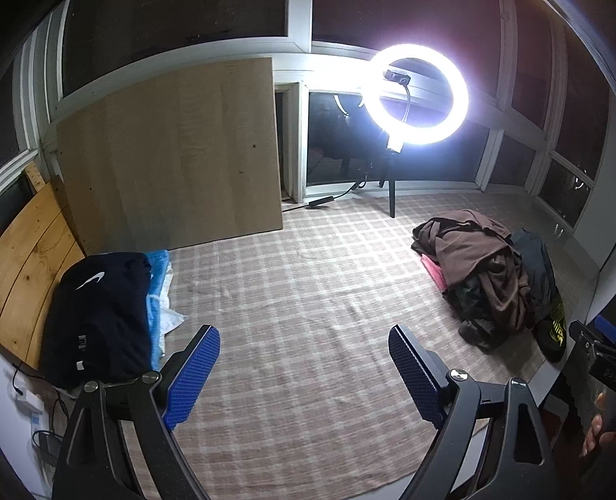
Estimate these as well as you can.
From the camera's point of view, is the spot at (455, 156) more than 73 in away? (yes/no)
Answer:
no
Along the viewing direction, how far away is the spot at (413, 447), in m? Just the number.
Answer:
0.223
